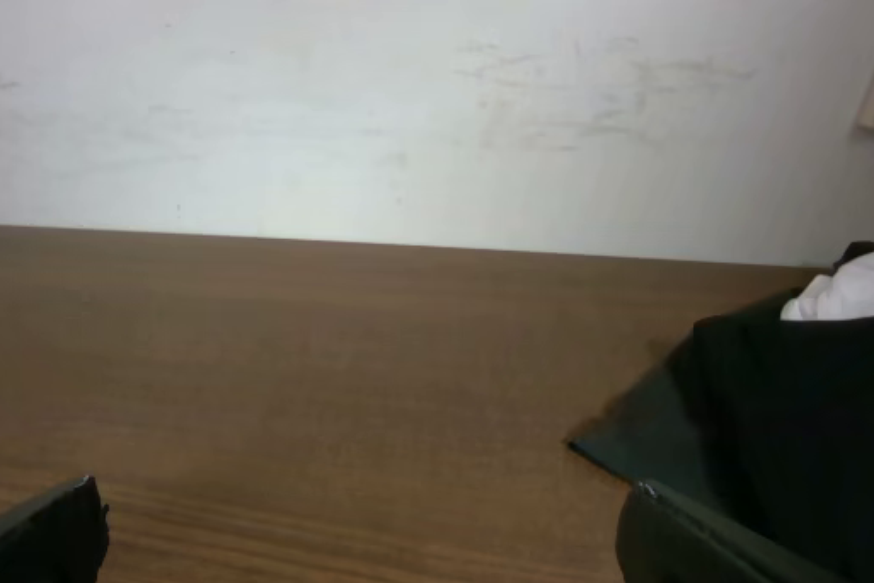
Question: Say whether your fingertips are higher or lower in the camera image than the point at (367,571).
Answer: In the camera image, the fingertips appear higher than the point at (367,571).

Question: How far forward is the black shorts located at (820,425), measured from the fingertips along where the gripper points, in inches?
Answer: About 8.1 in.

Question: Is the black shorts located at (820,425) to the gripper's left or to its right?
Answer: I'd say right.

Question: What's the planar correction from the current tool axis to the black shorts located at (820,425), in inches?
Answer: Move the gripper 11.0 in right and 5.3 in down.

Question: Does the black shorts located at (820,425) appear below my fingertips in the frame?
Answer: No.

